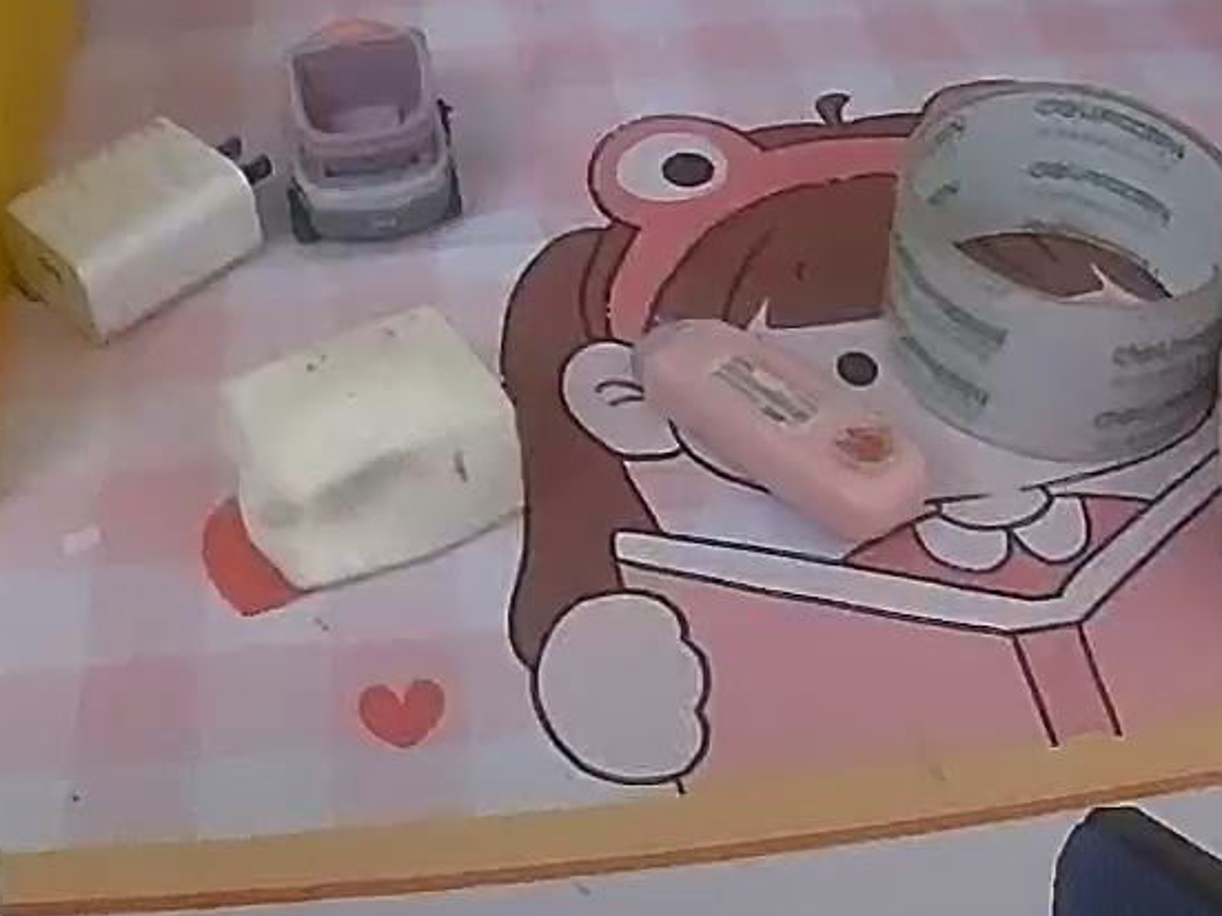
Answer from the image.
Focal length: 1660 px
**If this photo were flipped horizontally, left to right, would the pink correction tape be on the left or right side of the white foam block at (369, 442)?
1) right
2) left**
2

**Which way does the grey-purple toy car slide in the picture if it's pulled toward the white charger plug, left or right?
1) right
2) left**
2

**To push the white foam block at (369, 442) away from the pink correction tape, which side of the white foam block at (369, 442) does my hand go on, right or left, from the camera's view?
1) right
2) left**
1

**Reading the image from left to right, which do you come to first, the grey-purple toy car or the white charger plug?
1) the grey-purple toy car
2) the white charger plug**
2

